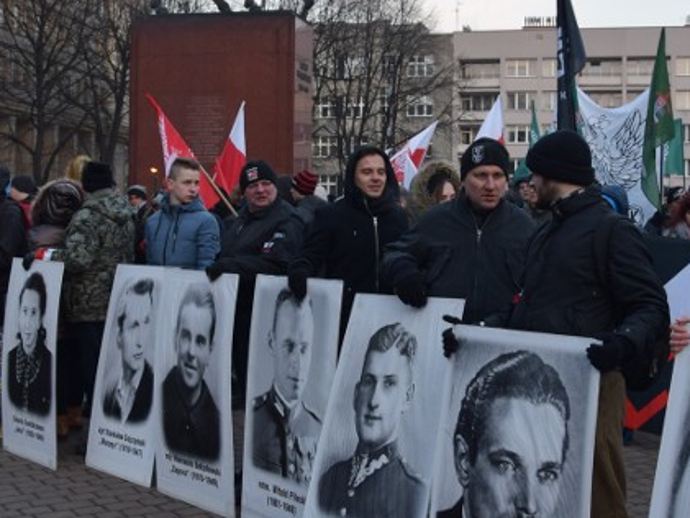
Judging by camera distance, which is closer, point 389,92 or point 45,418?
point 45,418

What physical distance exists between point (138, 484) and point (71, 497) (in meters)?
0.43

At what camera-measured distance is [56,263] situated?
7.75 meters

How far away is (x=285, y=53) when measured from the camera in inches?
627

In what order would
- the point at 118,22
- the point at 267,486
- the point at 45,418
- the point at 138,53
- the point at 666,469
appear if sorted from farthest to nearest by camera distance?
the point at 118,22 > the point at 138,53 > the point at 45,418 > the point at 267,486 > the point at 666,469

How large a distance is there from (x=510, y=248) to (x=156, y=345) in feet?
9.04

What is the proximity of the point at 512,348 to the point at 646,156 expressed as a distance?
719 cm

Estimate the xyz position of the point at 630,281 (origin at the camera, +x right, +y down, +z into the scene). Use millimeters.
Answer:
(1072, 83, 4169)

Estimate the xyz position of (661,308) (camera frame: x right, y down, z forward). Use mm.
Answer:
(1185, 188, 4148)

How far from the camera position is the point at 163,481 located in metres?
7.01

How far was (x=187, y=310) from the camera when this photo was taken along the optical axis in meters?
6.82

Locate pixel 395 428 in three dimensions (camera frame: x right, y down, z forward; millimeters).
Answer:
(229, 755, 5022)

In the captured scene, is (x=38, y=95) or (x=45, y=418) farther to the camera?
(x=38, y=95)

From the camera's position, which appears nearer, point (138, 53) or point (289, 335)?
point (289, 335)

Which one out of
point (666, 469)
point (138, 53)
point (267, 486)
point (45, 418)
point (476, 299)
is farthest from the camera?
point (138, 53)

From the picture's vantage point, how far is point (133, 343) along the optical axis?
7.26 meters

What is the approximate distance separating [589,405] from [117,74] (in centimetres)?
5258

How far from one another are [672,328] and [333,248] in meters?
2.86

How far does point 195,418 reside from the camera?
21.9 feet

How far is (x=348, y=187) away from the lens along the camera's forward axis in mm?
6225

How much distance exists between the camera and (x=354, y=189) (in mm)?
6211

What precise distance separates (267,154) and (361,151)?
383 inches

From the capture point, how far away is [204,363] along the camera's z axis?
6639 mm
